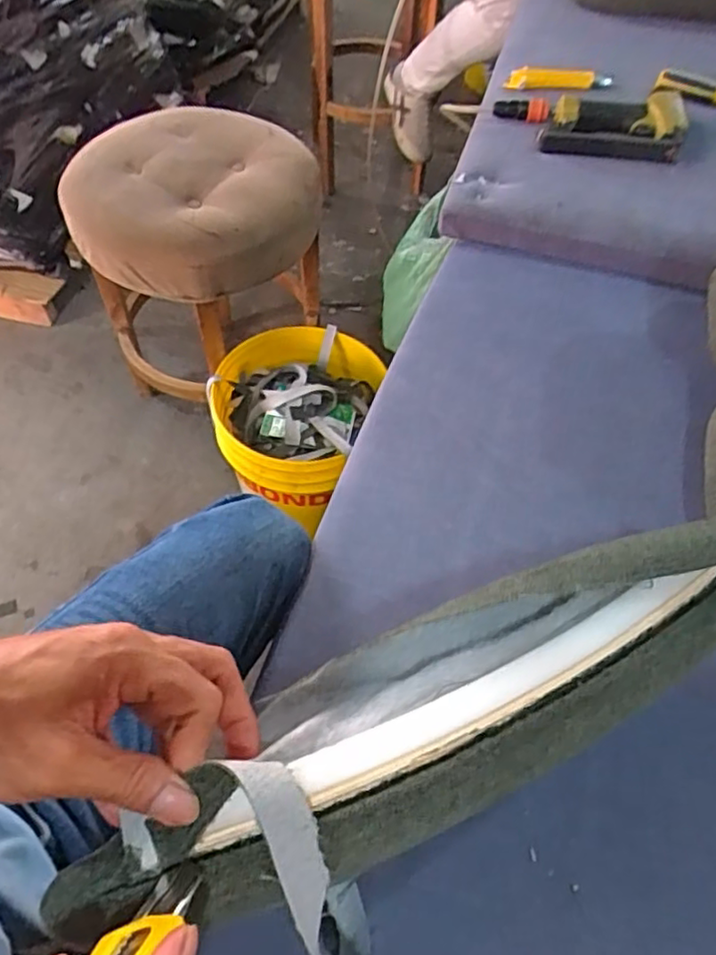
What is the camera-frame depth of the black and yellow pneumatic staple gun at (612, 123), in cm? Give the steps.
Opposite edges: (543, 126), (688, 126)
Physical size across the line of sight ≈ 19.2 cm
Size in pixels = 688 − 543 = 145 px
Focal length ≈ 660 px
Depth = focal length × physical size ÷ size in pixels = 660 × 19.2 ÷ 145 = 87.4 cm
